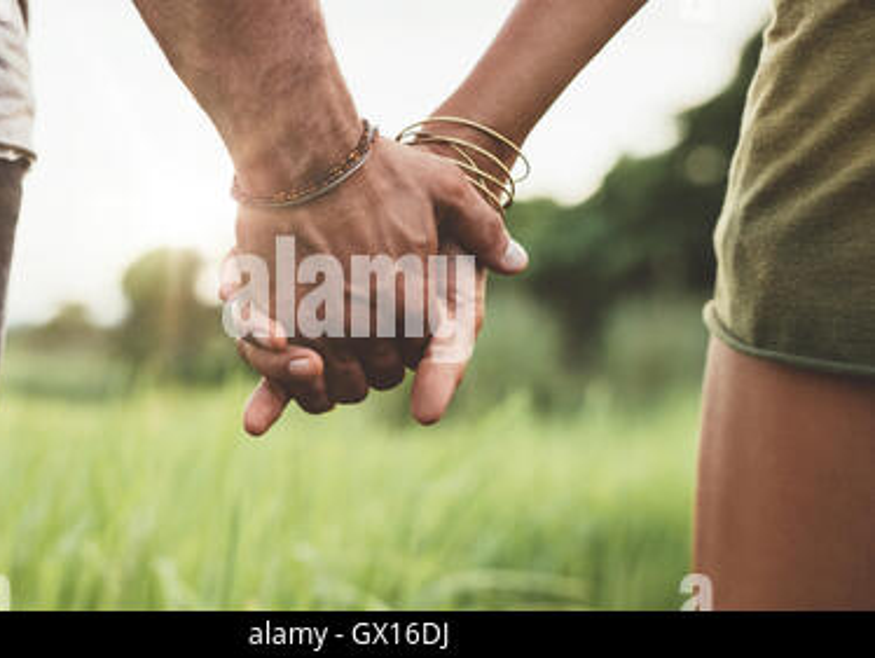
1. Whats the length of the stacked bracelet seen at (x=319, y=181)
0.066 metres.
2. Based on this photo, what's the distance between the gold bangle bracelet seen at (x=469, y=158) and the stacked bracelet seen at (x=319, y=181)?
0.099 metres.
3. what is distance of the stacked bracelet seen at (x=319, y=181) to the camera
0.640 metres.
